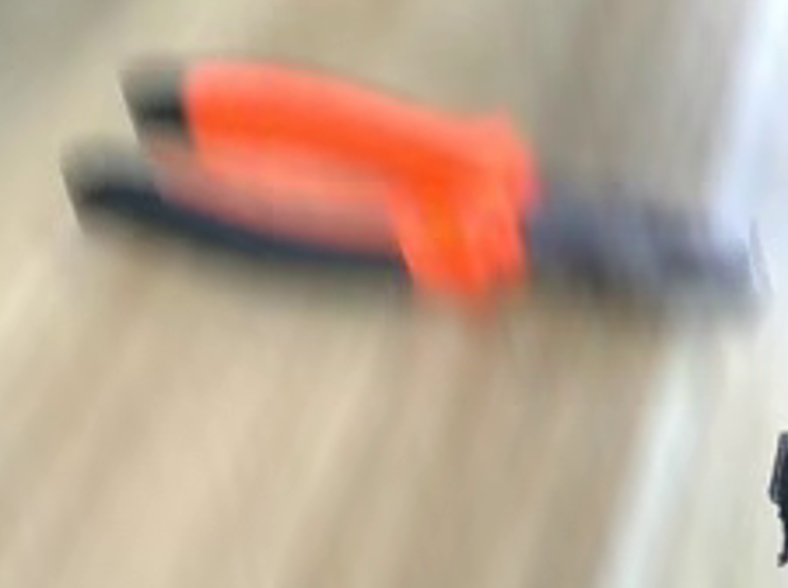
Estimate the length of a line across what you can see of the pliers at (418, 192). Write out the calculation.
Real span ≈ 15.3 cm
Edges: (142, 134), (759, 264)
Apparent span = √((759 − 142)² + (264 − 134)²) = 631 px
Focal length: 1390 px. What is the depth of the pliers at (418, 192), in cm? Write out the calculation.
Distance from the camera = focal length × real span ÷ apparent span = 1390 × 15.3 ÷ 631 = 33.7 cm
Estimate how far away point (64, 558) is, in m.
0.28
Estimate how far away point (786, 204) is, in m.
0.34
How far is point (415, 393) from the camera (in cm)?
30.2
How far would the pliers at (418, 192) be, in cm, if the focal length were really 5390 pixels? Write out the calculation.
Distance from the camera = focal length × real span ÷ apparent span = 5390 × 15.3 ÷ 631 = 130.7 cm
